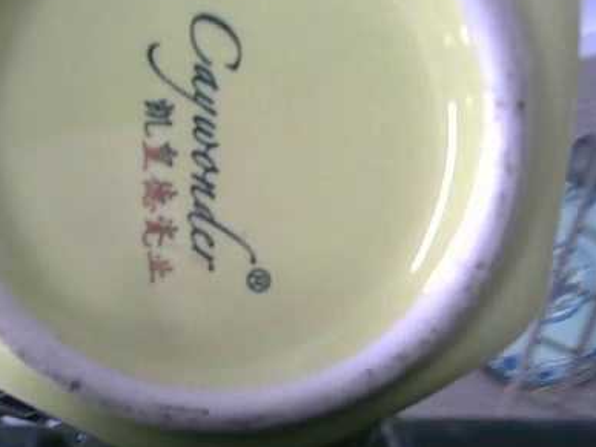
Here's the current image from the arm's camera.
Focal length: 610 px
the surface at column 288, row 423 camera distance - 64 mm.
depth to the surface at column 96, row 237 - 64 mm.
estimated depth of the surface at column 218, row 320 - 64 mm.
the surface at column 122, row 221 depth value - 64 mm.
